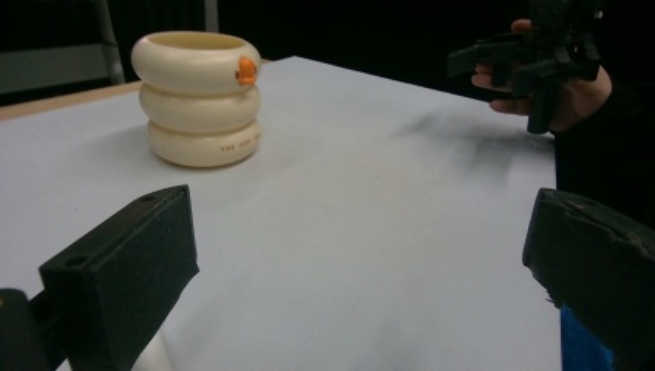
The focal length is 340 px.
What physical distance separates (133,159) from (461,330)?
0.966ft

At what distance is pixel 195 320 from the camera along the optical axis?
0.570 feet

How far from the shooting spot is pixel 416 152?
1.229 feet

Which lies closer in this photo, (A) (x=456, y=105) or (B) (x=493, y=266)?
(B) (x=493, y=266)

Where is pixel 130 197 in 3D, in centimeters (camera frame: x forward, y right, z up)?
(25.6, -15.1, -0.9)

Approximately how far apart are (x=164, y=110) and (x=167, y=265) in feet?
0.74

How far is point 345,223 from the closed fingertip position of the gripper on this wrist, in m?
0.14

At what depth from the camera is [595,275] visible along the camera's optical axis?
63 mm

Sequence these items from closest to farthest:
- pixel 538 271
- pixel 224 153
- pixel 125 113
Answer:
pixel 538 271, pixel 224 153, pixel 125 113

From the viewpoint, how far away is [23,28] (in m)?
1.40

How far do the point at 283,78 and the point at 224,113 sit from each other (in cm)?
31.9

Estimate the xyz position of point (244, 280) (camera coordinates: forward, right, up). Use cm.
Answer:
(20.0, -4.9, -5.6)

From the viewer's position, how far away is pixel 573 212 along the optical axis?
6.6 cm

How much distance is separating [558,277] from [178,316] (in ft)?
0.56

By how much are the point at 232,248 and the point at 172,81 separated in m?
0.14

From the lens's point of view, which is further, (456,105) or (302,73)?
(302,73)

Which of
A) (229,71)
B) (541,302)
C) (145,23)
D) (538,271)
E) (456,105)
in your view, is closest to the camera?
(538,271)

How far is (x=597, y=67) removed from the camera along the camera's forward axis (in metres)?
0.29

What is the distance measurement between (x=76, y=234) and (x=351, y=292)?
18.2cm

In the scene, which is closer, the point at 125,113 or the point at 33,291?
the point at 33,291

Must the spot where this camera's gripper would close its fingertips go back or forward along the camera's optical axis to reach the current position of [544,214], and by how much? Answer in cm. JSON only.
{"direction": "back", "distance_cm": 4.2}

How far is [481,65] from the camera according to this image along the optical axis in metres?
0.39

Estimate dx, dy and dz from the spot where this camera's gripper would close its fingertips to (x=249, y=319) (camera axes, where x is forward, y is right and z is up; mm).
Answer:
(65, -51, -64)

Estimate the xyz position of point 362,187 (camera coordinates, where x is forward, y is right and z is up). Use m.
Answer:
(0.301, 0.031, -0.002)

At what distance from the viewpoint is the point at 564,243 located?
68 millimetres

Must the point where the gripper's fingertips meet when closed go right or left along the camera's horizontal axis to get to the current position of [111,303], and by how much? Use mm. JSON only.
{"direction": "left", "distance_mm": 49}

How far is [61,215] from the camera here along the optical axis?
9.08 inches
